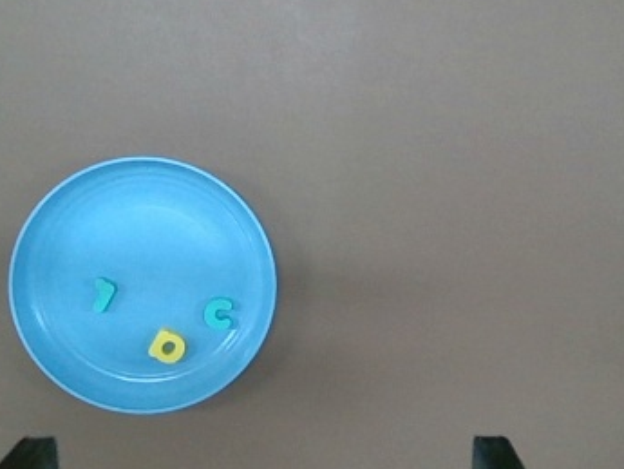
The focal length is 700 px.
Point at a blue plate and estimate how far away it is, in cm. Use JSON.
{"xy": [151, 232], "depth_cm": 54.4}
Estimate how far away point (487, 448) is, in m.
0.143
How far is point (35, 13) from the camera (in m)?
0.521
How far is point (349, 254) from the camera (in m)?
0.567
